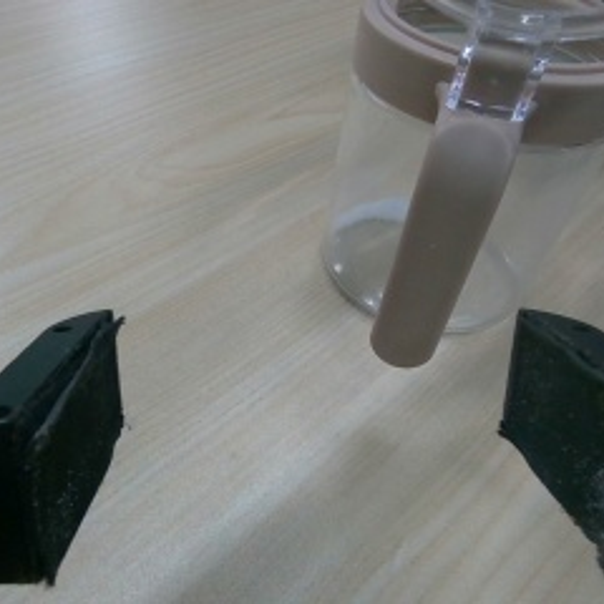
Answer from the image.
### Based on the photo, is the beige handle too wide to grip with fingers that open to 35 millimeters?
No.

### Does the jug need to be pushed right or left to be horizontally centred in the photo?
Left.

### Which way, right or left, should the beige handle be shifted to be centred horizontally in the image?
Left.

